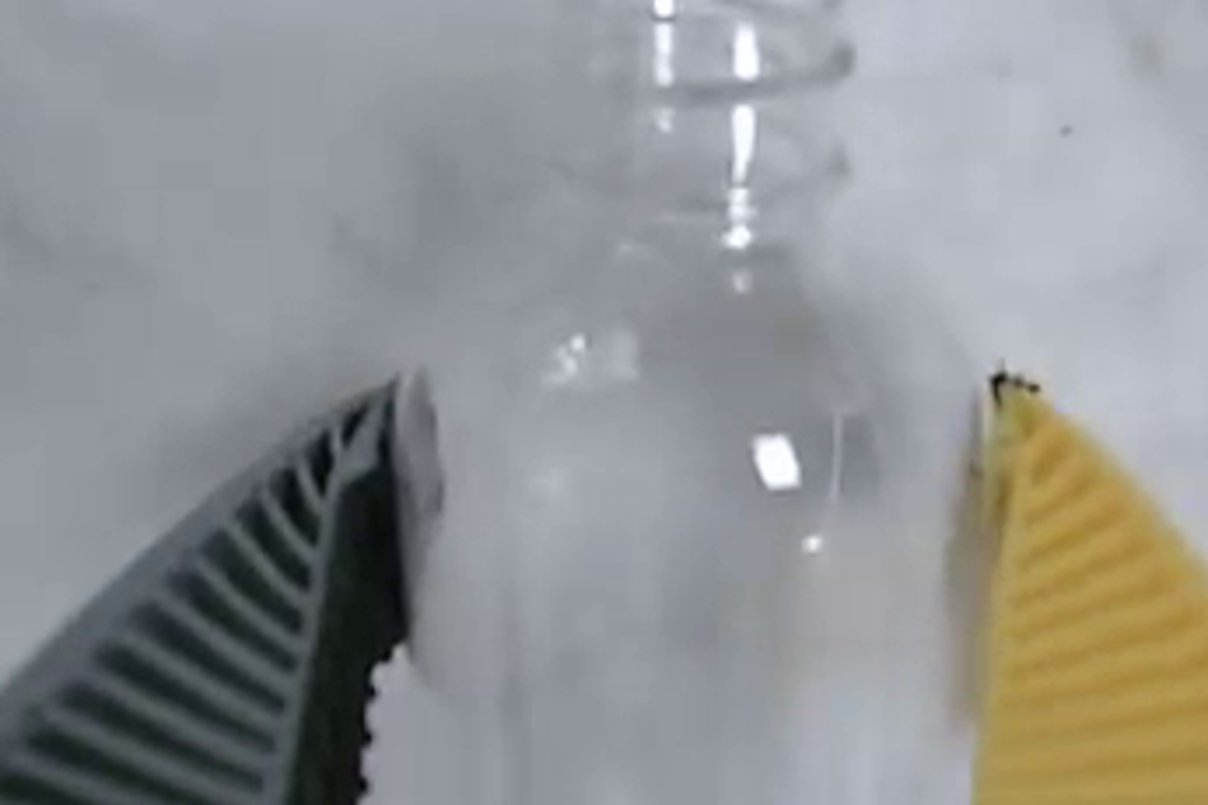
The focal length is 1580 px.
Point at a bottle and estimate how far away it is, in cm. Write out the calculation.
Location: (702, 418)
Opposite edges: (442, 493), (954, 493)
Size in pixels = 954 - 442 = 512 px
True size ≈ 4.3 cm
Distance = focal length * true size / size in pixels = 1580 * 4.3 / 512 = 13.3 cm
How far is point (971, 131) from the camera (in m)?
0.128
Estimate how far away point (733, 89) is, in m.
0.127
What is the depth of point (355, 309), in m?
0.134
